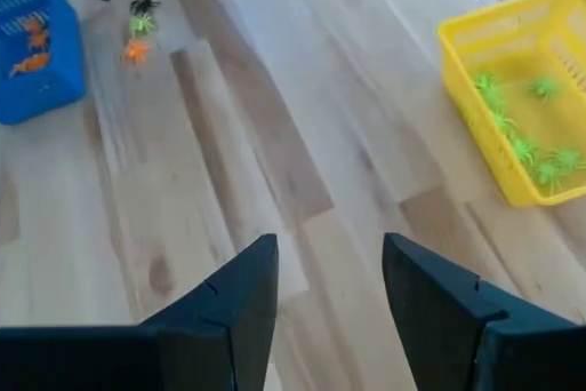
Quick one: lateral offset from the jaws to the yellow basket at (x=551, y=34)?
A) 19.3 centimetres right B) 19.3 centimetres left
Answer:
A
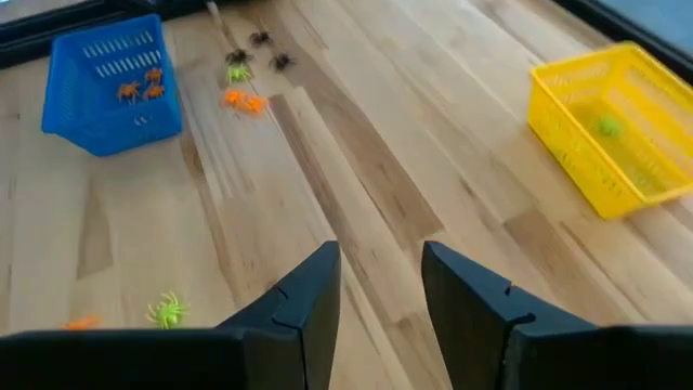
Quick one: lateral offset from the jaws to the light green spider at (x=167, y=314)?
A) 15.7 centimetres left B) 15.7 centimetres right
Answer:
A
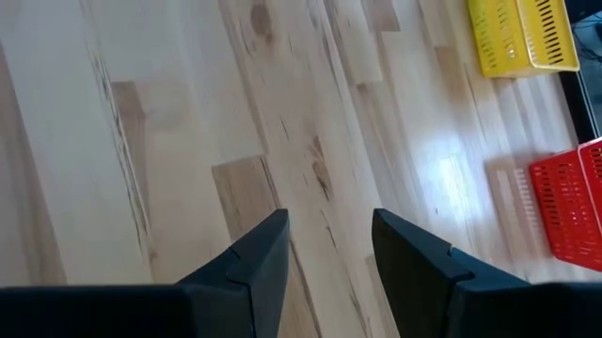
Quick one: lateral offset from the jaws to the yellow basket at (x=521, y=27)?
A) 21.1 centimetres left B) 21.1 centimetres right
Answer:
B
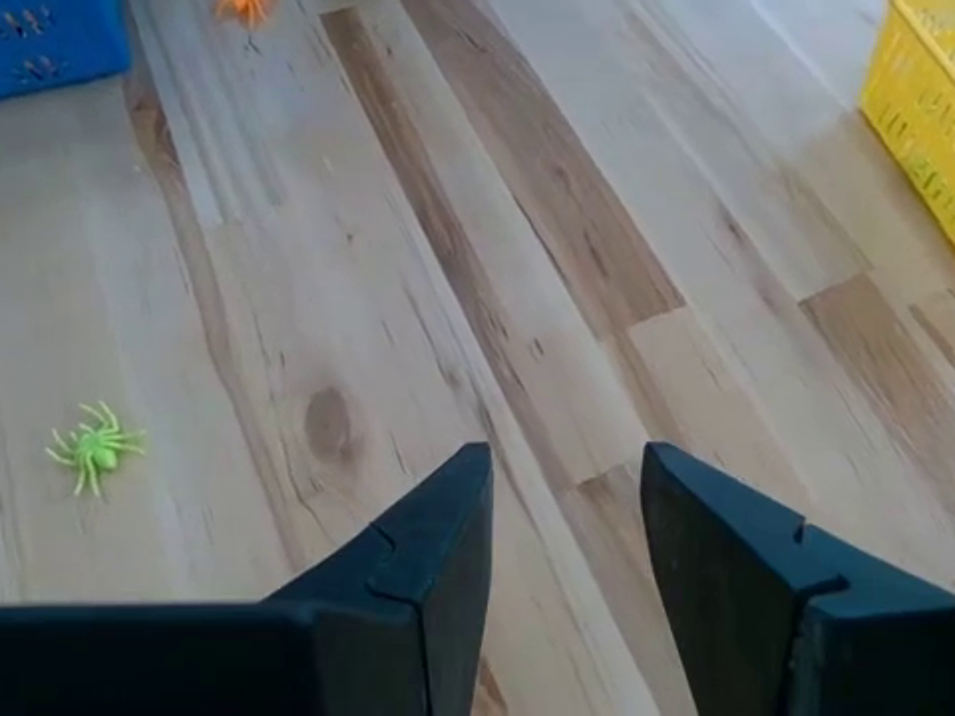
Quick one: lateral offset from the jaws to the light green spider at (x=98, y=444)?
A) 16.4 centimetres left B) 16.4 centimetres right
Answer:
A
